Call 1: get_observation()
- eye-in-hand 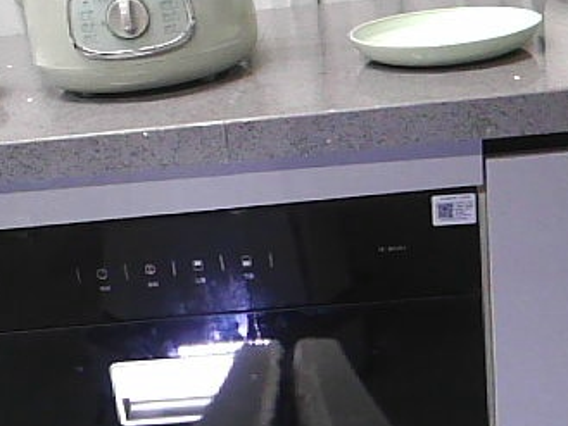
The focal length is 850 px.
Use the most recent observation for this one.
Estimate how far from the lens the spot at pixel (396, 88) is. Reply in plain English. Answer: 78.9 cm or so.
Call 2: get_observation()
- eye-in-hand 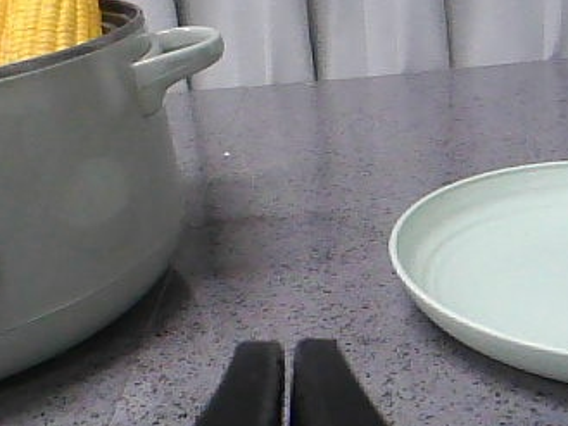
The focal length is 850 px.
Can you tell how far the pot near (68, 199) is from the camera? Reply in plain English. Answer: Around 34.0 cm.
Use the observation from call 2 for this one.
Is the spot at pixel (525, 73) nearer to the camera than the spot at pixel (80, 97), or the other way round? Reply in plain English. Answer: The spot at pixel (80, 97) is nearer the lens.
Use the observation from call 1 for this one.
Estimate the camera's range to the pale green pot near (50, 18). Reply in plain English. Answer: Estimated at 84.8 cm.
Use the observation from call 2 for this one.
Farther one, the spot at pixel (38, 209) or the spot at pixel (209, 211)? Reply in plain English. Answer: The spot at pixel (209, 211) is the more distant one.
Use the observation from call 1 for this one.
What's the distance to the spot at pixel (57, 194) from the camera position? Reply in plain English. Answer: Roughly 79.9 cm.
